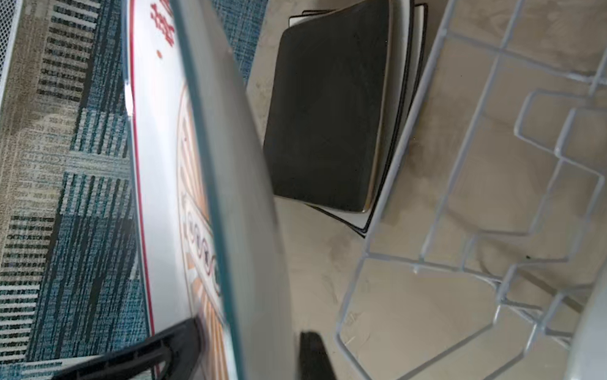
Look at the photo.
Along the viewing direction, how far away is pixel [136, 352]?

About 19.0 cm from the camera.

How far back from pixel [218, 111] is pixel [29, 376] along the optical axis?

Roughly 67.3 cm farther from the camera.

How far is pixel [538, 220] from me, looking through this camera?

I'd say 30.3 cm.

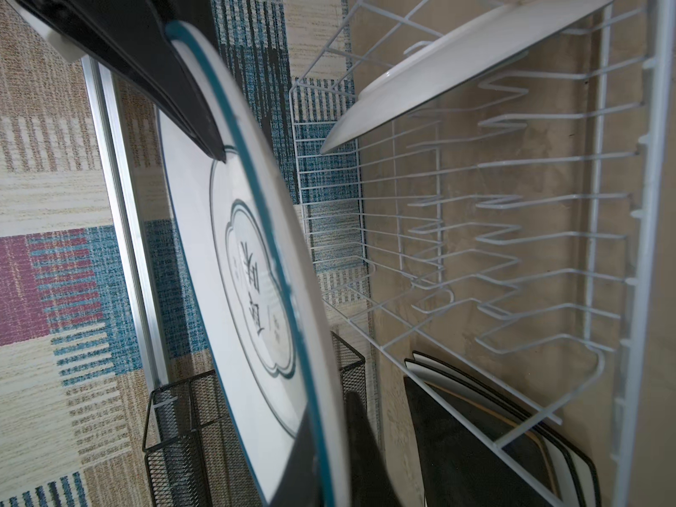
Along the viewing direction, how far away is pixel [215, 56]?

About 8.0 cm from the camera.

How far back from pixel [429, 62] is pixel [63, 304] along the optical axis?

Roughly 26.2 cm farther from the camera.

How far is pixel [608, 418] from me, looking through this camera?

I'd say 22.7 cm.

